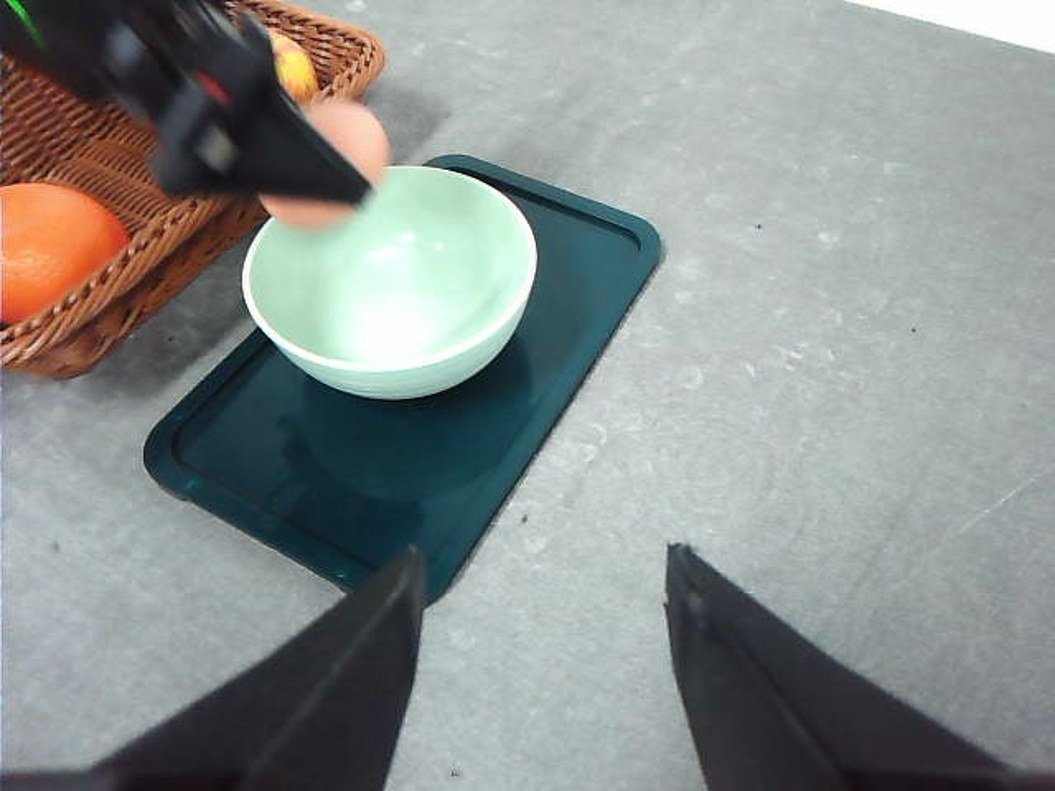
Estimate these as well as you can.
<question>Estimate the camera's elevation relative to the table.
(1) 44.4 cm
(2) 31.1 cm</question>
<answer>2</answer>
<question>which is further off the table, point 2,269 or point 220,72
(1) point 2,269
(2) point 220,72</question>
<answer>2</answer>
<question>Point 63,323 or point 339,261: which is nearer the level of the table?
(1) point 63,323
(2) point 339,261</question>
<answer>2</answer>
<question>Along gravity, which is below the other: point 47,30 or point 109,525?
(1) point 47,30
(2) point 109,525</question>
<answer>2</answer>
